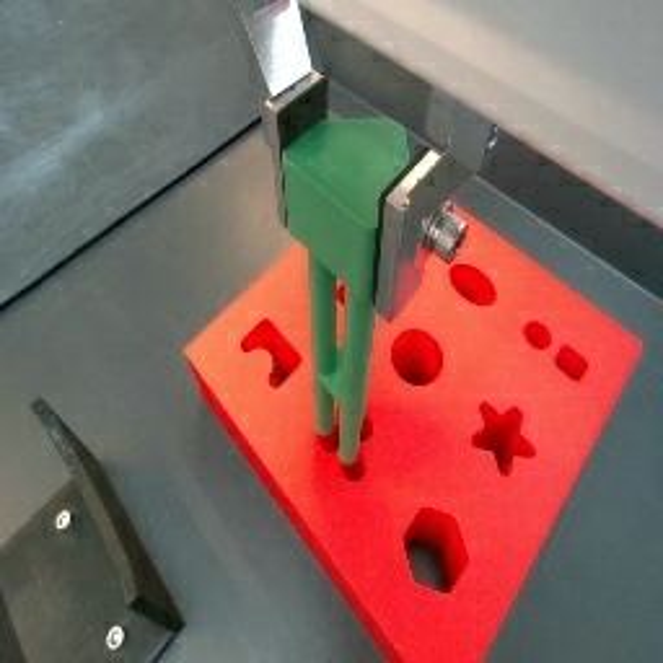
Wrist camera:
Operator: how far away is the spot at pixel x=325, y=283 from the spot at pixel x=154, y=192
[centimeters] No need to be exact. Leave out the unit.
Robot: 34
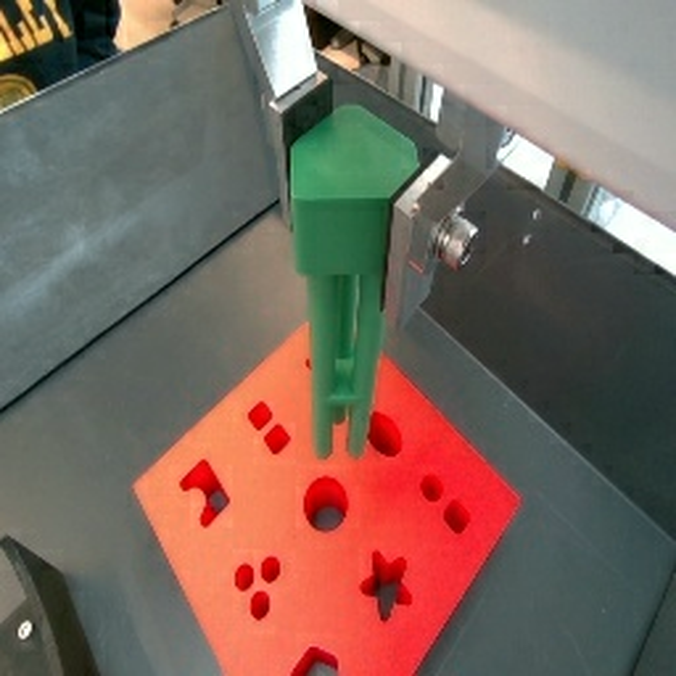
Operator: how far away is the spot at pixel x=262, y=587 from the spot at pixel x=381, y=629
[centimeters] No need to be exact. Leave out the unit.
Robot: 9
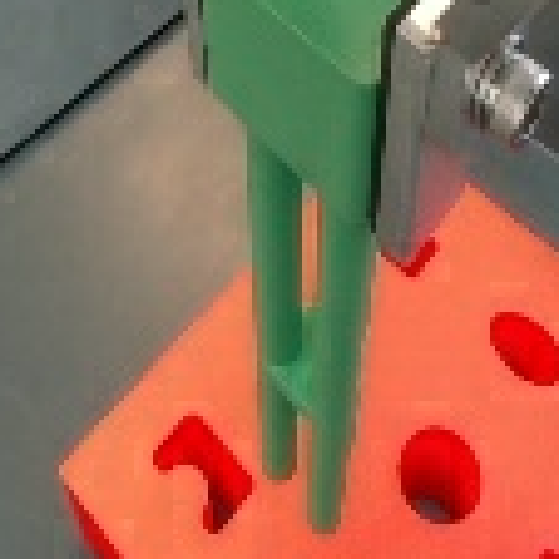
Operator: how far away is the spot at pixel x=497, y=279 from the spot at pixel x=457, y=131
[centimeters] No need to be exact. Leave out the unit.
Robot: 28
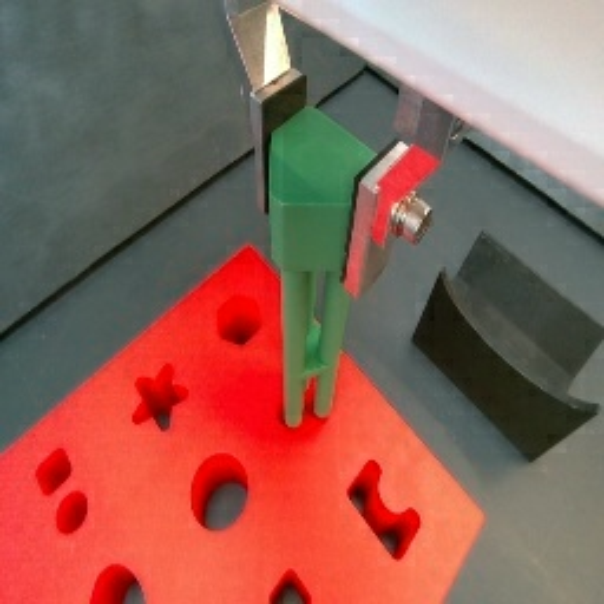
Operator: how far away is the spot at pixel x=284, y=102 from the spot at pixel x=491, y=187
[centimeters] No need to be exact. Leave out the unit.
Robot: 38
